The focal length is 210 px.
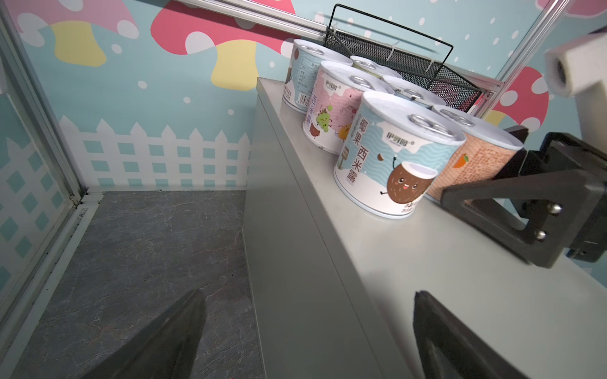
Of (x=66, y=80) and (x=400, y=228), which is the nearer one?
(x=400, y=228)

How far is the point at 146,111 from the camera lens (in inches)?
18.75

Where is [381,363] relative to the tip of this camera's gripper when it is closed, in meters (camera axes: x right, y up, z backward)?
(0.036, -0.030, -0.008)

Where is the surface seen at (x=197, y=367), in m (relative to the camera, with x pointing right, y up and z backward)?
(-0.172, -0.269, -0.330)

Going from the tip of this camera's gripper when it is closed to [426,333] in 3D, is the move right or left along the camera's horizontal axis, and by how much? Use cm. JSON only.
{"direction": "right", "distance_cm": 4.8}

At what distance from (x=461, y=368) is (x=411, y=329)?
3.8 centimetres

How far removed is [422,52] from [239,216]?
2.160 ft

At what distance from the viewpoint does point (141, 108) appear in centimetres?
47.0

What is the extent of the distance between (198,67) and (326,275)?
49.6 centimetres

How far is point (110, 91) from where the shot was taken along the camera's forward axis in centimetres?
43.6

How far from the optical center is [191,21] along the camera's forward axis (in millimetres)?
411

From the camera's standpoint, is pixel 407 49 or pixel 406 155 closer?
pixel 406 155

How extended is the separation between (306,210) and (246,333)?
1.071ft

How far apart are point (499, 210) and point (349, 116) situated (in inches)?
6.36

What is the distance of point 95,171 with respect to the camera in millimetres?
518

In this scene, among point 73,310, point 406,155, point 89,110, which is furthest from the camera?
point 89,110

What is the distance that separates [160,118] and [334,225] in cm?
53.3

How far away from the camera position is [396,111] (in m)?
0.15

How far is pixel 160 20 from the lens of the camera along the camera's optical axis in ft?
1.30

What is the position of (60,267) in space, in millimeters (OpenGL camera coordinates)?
(-441, -143, -378)

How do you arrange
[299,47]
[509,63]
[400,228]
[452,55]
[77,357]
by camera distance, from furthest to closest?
1. [509,63]
2. [452,55]
3. [77,357]
4. [299,47]
5. [400,228]

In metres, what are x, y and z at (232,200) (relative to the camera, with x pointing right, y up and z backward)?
(-0.212, -0.047, -0.599)

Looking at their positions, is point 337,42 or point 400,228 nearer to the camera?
point 400,228

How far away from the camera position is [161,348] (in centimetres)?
7.0

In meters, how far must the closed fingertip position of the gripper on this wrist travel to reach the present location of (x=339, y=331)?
0.06

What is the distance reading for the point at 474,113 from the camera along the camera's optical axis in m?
0.78

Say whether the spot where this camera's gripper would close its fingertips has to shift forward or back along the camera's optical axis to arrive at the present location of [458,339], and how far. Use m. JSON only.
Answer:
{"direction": "back", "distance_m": 0.027}
